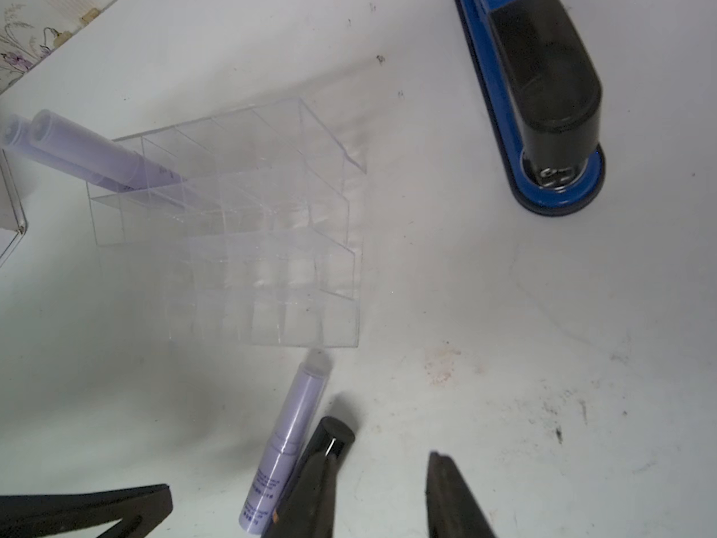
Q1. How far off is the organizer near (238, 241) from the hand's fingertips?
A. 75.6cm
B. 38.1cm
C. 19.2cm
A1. C. 19.2cm

